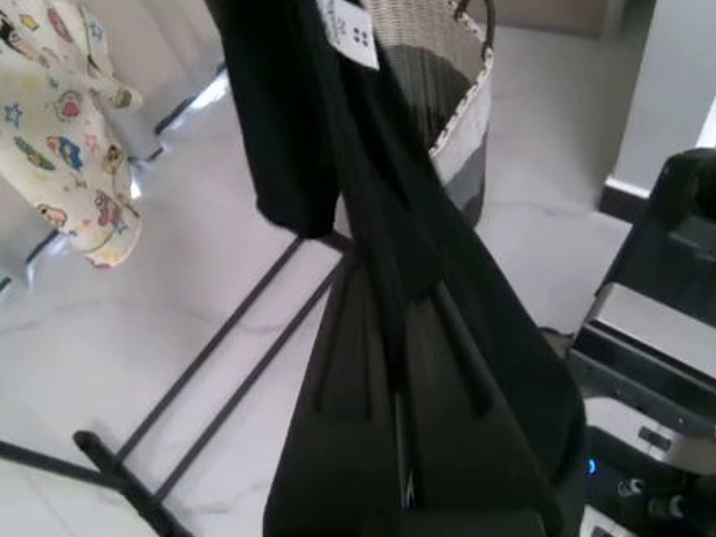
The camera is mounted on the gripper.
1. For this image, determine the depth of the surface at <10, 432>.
119.3 centimetres
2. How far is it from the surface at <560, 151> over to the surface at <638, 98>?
36.5 centimetres
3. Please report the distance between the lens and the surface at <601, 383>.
54.0 centimetres
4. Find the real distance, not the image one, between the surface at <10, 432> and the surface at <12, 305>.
35.8 centimetres
